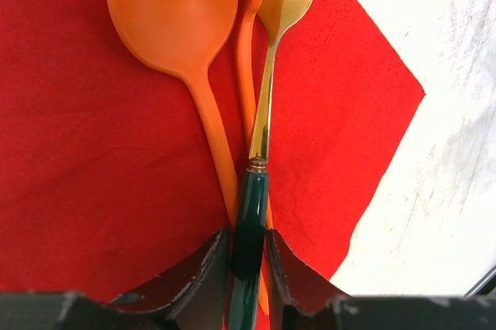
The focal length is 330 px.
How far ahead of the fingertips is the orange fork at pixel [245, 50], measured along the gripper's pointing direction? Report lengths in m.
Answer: 0.034 m
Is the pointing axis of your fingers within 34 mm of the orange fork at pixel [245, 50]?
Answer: No
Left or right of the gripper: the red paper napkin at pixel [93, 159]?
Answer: Left
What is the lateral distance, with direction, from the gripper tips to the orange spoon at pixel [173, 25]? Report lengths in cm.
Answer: 2.2 cm to the left
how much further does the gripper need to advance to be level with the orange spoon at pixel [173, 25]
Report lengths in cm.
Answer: 2.3 cm
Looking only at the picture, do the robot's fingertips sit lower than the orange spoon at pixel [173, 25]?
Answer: Yes
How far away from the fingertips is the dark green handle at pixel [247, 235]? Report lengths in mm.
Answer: 12 mm
